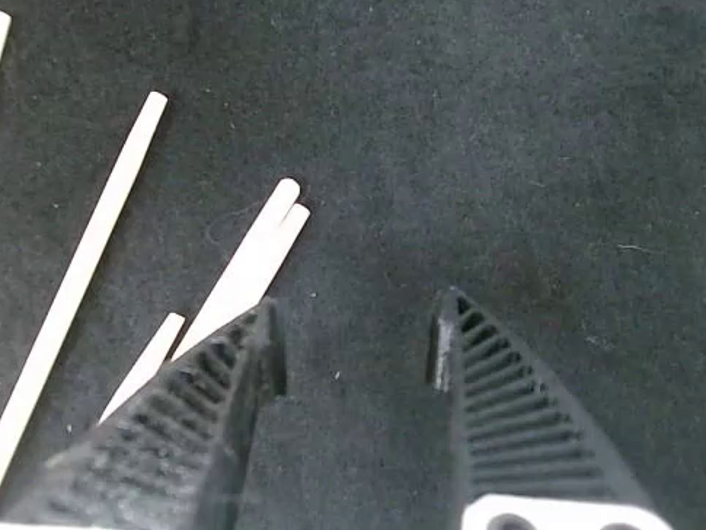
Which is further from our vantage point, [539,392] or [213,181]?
[213,181]

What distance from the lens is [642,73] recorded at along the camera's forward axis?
6.76 inches

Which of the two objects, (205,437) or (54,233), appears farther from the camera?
(54,233)

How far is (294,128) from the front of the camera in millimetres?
169

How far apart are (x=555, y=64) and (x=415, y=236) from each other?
59mm

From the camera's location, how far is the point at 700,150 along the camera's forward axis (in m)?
0.17

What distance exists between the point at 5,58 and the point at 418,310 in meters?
0.13

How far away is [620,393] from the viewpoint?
0.16 metres

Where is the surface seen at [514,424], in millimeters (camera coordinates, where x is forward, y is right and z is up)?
(98, 23, -23)

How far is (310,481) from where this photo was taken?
158 mm

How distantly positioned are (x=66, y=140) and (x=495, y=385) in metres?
0.13

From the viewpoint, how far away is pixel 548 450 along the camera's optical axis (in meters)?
0.09

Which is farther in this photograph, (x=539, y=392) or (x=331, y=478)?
(x=331, y=478)

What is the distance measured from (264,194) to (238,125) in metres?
0.02

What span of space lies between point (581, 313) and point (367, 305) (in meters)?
0.05

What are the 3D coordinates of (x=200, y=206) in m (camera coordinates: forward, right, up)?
(0.166, -0.039, 0.015)

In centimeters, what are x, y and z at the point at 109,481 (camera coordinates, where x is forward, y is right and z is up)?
(8.4, -3.1, -2.7)

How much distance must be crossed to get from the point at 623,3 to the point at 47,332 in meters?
0.17

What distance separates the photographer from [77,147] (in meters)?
0.17

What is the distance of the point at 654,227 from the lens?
0.17 m

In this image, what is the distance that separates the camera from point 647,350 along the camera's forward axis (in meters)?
0.16
